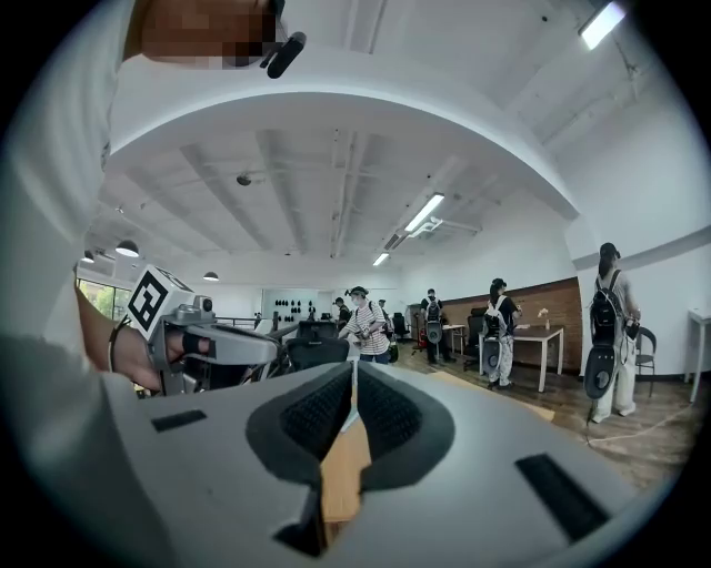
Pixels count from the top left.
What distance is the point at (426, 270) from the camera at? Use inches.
200.8 in.
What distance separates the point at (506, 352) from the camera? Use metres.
1.659 m.
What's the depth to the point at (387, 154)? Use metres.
2.186 m.
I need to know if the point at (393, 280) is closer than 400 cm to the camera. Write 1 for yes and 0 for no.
0
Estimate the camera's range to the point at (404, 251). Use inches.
207.9 in.
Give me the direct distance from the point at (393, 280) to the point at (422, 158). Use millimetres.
4327 mm.
